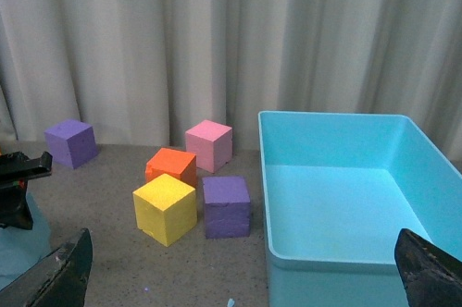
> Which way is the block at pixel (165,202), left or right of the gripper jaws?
The answer is left.
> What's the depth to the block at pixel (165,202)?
46.3 cm.
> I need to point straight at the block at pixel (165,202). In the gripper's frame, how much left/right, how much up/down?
The gripper should go 6.0 cm to the left and 21.3 cm down.
